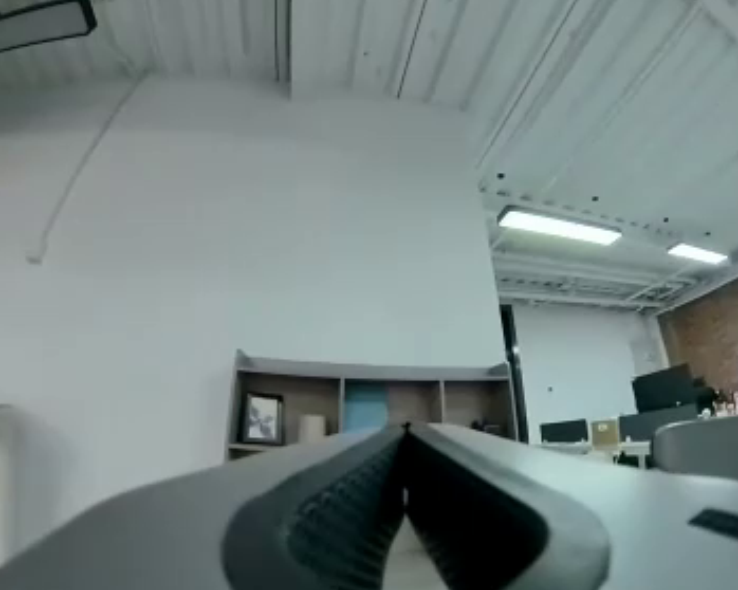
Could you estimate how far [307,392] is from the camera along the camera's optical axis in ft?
3.338

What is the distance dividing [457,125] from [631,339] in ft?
15.967

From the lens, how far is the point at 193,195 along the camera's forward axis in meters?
1.215

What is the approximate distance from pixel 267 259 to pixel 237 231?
17.4 cm

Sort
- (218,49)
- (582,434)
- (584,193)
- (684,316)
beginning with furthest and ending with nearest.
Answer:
(684,316) → (582,434) → (584,193) → (218,49)

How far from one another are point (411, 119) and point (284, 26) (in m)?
0.862

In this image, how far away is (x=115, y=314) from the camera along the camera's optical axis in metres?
0.992

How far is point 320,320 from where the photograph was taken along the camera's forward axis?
3.643 ft

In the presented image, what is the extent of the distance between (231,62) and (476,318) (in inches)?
75.07

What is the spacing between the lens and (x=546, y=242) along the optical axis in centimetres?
302.2

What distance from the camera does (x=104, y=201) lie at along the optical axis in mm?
1139

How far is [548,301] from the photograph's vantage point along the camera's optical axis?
4.020 metres

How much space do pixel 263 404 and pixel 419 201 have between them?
1.040 metres

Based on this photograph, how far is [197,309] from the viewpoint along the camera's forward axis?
3.456ft

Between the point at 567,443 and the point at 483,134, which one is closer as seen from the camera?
the point at 483,134

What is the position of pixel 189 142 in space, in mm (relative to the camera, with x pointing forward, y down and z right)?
(1318, -705, -868)

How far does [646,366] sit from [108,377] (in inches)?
246.85

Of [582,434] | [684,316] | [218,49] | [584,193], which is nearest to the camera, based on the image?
[218,49]

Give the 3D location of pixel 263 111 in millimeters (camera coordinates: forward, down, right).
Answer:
(1464, -943, -566)

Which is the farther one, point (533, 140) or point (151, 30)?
point (533, 140)

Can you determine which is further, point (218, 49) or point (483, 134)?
point (483, 134)

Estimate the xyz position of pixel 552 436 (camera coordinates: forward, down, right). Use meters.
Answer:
(3.140, 1.653, 2.044)

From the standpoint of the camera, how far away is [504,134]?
6.126 ft
